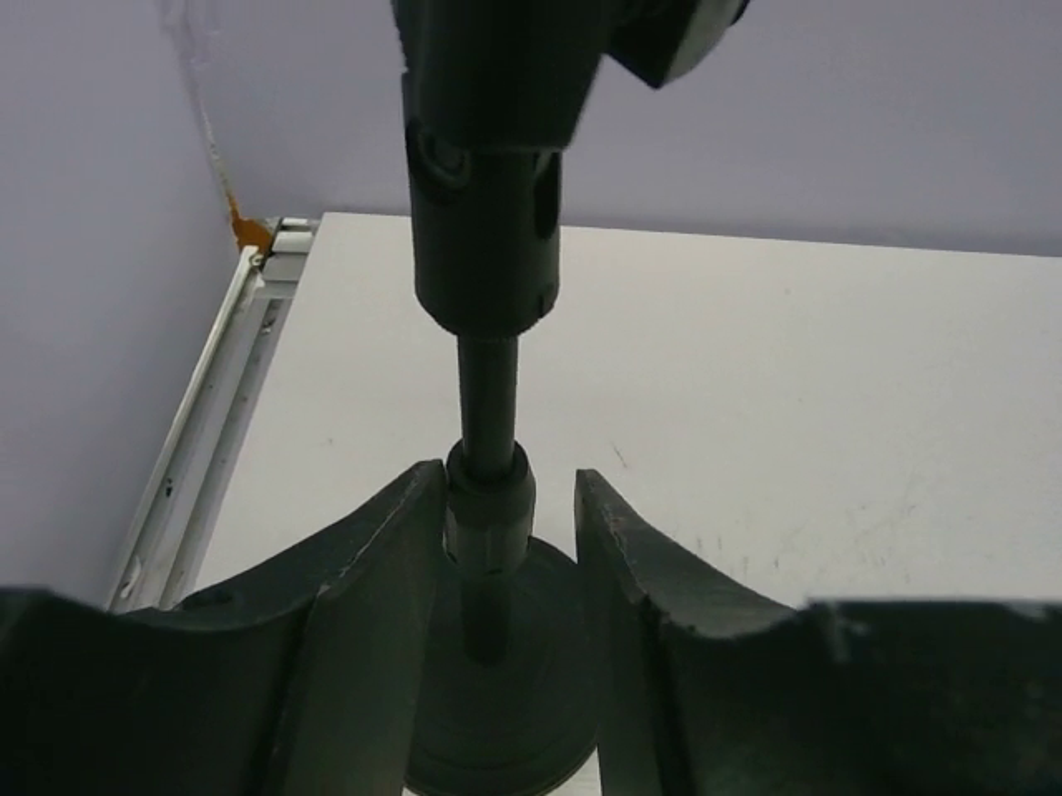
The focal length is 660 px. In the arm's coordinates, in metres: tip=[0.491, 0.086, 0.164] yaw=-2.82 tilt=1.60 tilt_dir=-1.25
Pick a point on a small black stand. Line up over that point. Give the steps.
Small black stand: pixel (488, 390)
Spot straight below the gripper: (505, 480)
Error right in the picture ≈ -0.005 m
Error up in the picture ≈ 0.005 m
Picture right, in the arm's axes = (cos(yaw), sin(yaw)) = (cos(-2.82), sin(-2.82)) = (-0.949, -0.316)
Picture up, in the arm's axes = (-sin(yaw), cos(yaw)) = (0.316, -0.949)
Move = error right * picture right + error up * picture up = -0.005 * (-0.949, -0.316) + 0.005 * (0.316, -0.949) = (0.006, -0.003) m
Target = tip + move = (0.491, 0.086) + (0.006, -0.003) = (0.497, 0.083) m
Length of the move = sqrt(0.006^2 + (-0.003)^2) = 0.007 m
Lined up before the move (within 0.02 m)? 0.007 < 0.02, so yes
